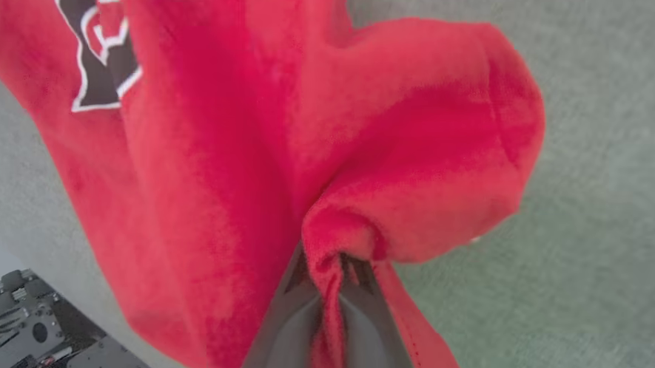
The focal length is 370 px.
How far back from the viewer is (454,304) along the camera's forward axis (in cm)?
12.3

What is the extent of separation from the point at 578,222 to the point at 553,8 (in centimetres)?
6.9

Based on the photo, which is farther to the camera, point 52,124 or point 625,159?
point 52,124

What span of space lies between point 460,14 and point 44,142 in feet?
0.62

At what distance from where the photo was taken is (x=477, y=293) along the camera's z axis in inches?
4.76

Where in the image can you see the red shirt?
[206, 129]

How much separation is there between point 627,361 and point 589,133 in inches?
2.80

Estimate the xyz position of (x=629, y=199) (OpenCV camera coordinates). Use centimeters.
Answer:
(9.3, 0.5, 11.1)

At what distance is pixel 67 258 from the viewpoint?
171mm

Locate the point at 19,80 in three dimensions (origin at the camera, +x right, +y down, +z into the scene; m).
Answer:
(-0.137, -0.046, 0.157)

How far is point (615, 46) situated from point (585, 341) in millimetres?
93

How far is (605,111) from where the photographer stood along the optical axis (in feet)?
0.37

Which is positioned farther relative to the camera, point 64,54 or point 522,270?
point 64,54

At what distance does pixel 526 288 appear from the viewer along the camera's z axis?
0.386 ft

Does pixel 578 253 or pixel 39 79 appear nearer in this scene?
pixel 578 253

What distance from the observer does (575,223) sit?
0.12m

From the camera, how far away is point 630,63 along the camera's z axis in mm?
112

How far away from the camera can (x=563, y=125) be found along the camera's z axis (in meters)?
0.12
